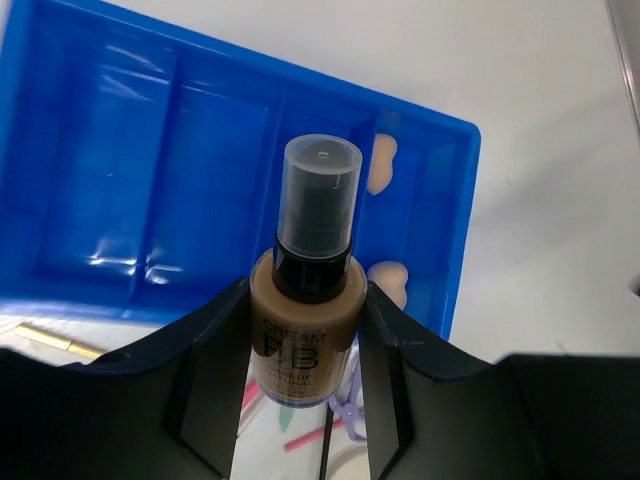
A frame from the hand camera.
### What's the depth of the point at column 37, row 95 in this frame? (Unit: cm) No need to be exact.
The point at column 37, row 95 sits about 26 cm away.

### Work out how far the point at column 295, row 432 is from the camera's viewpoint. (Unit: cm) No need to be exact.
Close to 38 cm.

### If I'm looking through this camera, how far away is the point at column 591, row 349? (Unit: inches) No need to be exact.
It's roughly 20 in from the lens.

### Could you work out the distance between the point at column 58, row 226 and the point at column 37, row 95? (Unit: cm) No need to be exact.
It's about 10 cm.

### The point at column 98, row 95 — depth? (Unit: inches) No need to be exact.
About 12 in from the camera.

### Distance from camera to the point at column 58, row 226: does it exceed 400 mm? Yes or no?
no

